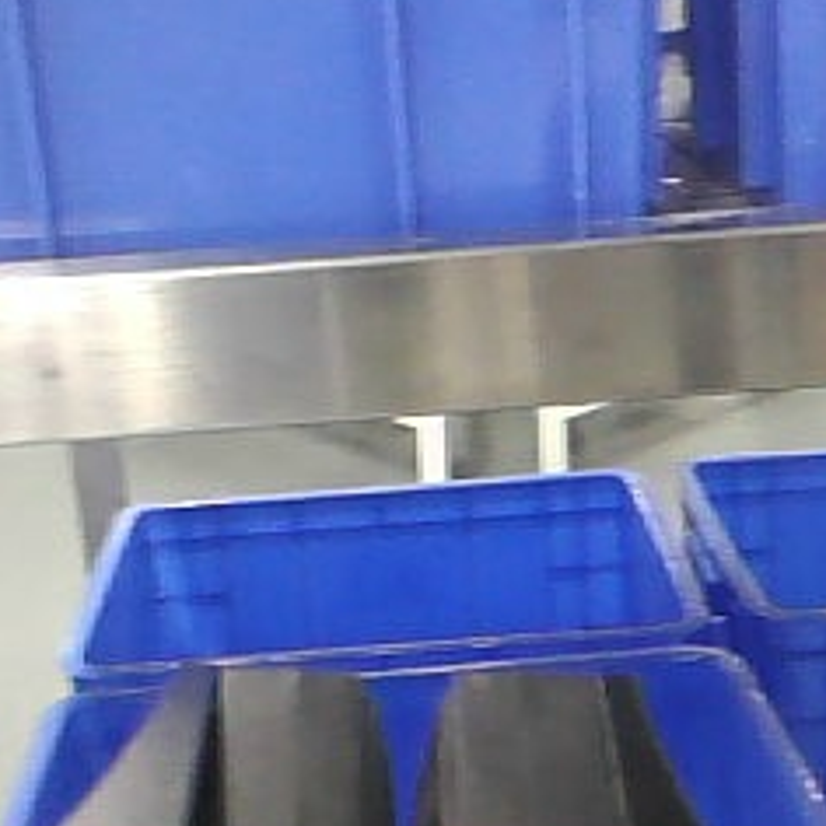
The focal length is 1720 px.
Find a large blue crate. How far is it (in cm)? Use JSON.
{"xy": [796, 540], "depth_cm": 142.2}
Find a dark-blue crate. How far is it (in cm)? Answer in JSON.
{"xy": [484, 568], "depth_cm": 143.0}
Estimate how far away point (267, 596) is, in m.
1.400
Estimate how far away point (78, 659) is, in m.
1.116
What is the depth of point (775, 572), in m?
1.423
